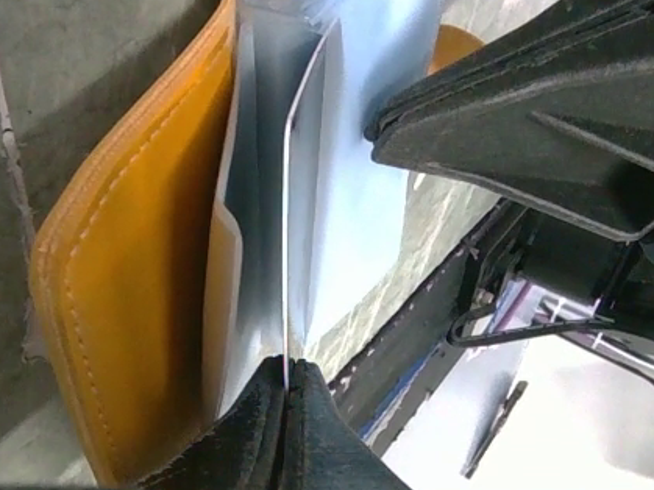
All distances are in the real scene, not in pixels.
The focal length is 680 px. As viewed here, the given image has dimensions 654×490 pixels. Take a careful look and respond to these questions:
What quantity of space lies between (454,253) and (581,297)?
125mm

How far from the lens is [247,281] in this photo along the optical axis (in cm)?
14.6

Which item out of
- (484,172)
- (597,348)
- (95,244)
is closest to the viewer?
(95,244)

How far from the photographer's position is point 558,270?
45.2cm

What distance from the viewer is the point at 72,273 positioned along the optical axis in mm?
108

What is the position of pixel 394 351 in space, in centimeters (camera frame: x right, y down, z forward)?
(3.4, 5.5, 34.1)

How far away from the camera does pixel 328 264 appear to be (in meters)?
0.17

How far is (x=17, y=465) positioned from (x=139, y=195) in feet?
0.21

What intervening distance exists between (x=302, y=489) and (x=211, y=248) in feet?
0.23

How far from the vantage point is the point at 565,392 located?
1088 millimetres

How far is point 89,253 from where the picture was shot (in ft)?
0.36

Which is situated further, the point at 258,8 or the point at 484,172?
the point at 484,172

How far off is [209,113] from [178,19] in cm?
1.8

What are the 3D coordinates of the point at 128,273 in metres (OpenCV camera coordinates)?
(-0.036, 0.005, 0.122)

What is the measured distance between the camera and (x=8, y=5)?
98 millimetres

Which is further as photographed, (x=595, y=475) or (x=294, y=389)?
(x=595, y=475)

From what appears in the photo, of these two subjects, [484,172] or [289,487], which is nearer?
[289,487]

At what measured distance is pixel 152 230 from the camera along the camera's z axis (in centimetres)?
12.6

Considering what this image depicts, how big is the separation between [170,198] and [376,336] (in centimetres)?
20.0

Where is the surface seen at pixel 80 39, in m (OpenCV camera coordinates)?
(-0.040, -0.033, 0.110)

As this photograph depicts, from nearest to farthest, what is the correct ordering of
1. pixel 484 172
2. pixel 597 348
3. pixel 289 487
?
1. pixel 289 487
2. pixel 484 172
3. pixel 597 348

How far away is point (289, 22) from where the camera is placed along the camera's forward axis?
129 mm

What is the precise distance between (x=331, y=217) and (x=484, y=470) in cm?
98.7
